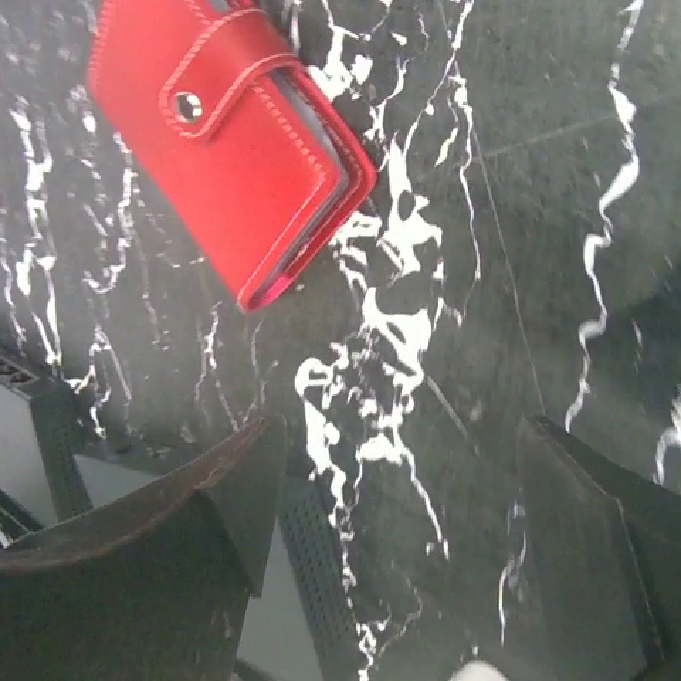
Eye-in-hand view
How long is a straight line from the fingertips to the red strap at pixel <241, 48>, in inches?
4.7 in.
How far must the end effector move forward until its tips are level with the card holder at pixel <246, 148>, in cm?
8.7 cm.
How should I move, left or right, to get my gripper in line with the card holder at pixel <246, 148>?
Left.
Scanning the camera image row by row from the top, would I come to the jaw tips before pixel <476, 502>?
Yes.
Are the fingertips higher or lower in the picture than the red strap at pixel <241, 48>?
Lower.
